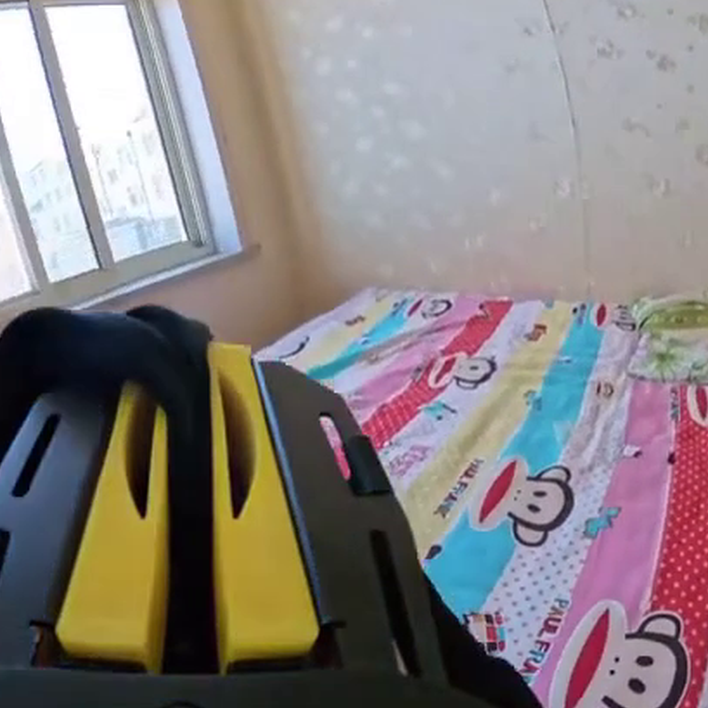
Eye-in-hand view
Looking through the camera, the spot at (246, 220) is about 76 in away.
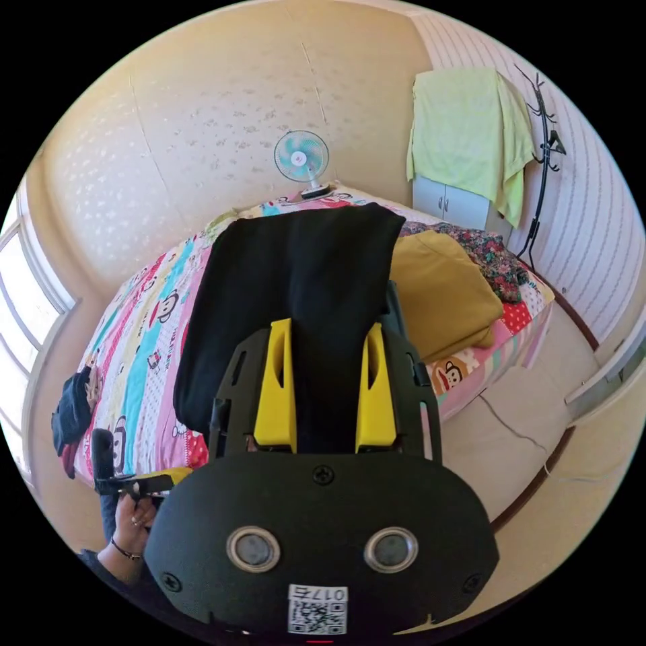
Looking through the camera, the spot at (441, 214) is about 43 in away.
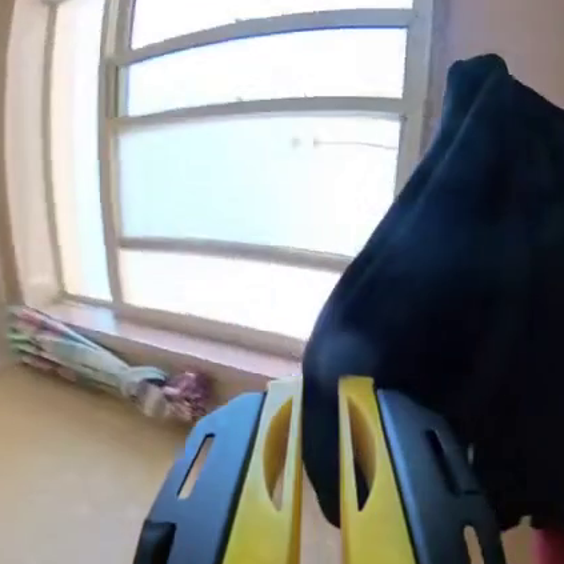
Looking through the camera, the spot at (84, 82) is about 60 in away.
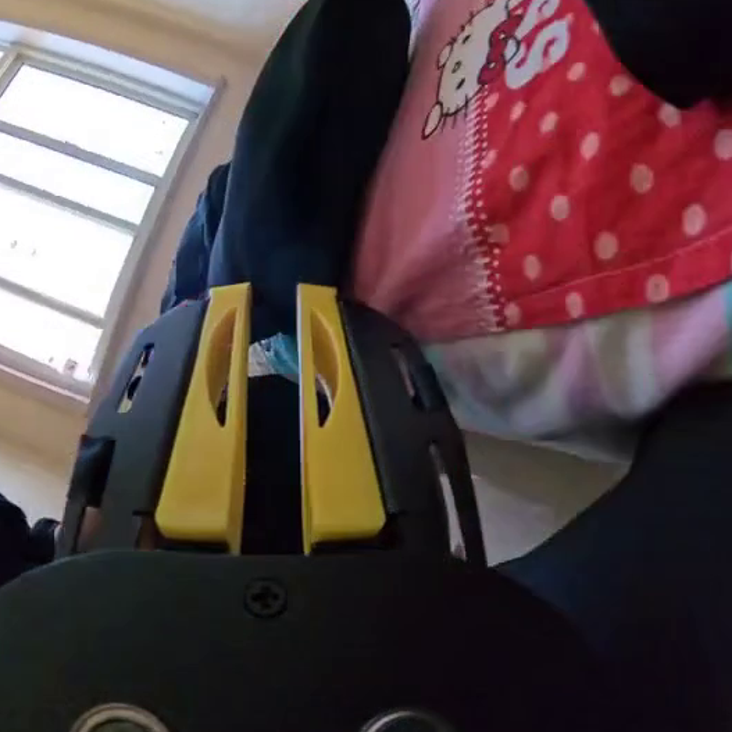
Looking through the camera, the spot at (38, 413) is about 48 in away.
